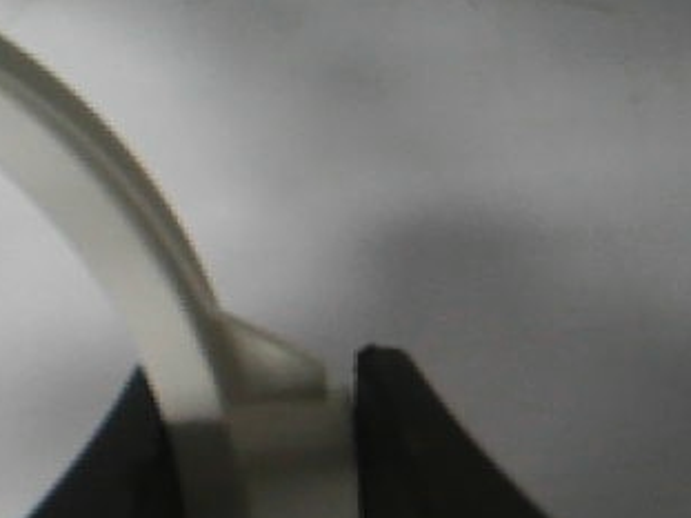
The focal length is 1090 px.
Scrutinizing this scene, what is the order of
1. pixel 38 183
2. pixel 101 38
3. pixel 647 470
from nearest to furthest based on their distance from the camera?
pixel 38 183, pixel 101 38, pixel 647 470

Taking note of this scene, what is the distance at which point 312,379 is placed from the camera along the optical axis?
108 mm

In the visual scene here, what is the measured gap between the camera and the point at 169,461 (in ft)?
0.32

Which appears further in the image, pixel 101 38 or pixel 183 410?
pixel 101 38

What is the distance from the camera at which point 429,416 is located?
99 mm

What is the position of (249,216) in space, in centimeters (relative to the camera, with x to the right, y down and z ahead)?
(-1.6, -0.7, 18.5)

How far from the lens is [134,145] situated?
181mm

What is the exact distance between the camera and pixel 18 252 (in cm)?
18.3

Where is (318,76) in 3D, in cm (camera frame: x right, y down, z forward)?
(-0.4, -3.0, 18.1)

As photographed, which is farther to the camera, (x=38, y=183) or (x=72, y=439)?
(x=72, y=439)

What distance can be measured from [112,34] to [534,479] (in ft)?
0.34

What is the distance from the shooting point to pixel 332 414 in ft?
0.35

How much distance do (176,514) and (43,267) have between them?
107mm

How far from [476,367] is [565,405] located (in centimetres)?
1.7

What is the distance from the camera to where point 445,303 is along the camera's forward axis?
190mm

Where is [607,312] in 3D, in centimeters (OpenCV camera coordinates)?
(4.4, 0.9, 19.3)

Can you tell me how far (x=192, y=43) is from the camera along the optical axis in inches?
7.02

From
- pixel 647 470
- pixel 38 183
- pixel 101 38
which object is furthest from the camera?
pixel 647 470

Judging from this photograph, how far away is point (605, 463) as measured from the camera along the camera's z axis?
0.20 metres

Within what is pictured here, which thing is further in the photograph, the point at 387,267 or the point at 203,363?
the point at 387,267

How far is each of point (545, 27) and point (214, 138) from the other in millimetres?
58

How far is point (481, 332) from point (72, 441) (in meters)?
0.07
